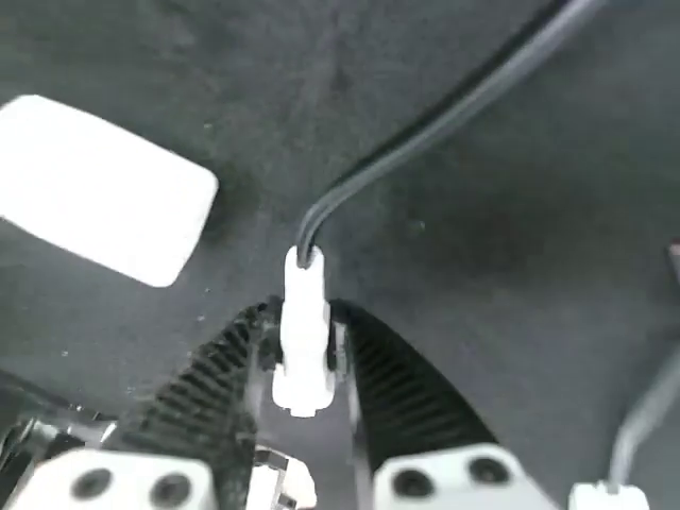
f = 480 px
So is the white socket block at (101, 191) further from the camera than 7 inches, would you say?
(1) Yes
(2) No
2
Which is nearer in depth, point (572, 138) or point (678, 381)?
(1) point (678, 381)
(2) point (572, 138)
2
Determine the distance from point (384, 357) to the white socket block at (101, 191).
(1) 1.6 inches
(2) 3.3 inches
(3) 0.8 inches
2
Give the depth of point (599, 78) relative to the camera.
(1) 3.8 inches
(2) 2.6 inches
1
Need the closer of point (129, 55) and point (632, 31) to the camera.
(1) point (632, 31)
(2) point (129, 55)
1
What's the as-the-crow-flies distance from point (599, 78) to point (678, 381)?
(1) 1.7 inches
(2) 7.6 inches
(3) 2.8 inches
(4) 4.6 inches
4
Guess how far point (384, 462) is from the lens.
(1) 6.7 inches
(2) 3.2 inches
2
